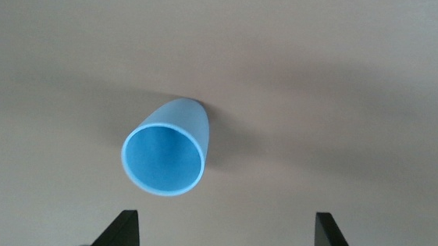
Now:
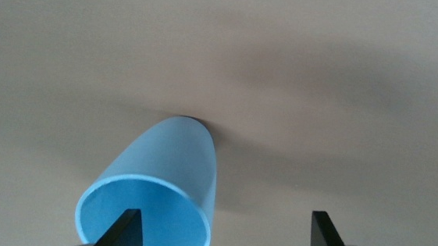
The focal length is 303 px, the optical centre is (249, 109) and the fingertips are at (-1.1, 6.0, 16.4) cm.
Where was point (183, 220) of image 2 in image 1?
[188, 157]
